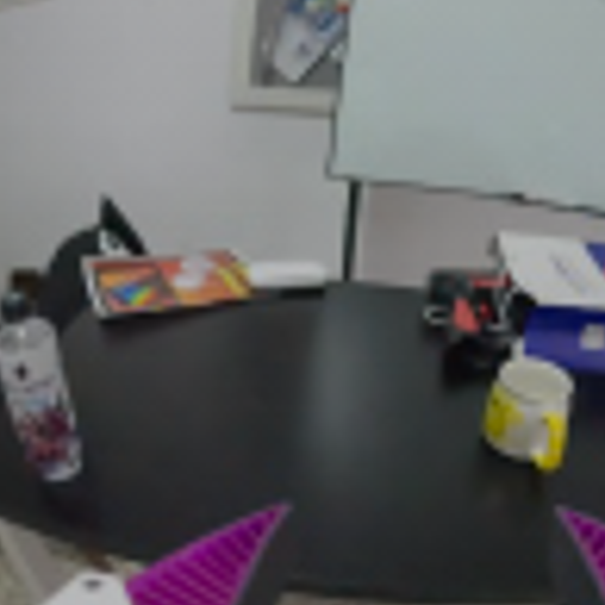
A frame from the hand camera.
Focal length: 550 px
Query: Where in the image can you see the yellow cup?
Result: [527, 414]
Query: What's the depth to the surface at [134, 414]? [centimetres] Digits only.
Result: 60.5
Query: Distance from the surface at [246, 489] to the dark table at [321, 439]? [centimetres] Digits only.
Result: 10.9
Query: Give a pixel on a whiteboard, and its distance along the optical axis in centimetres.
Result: [570, 21], 95.9 centimetres
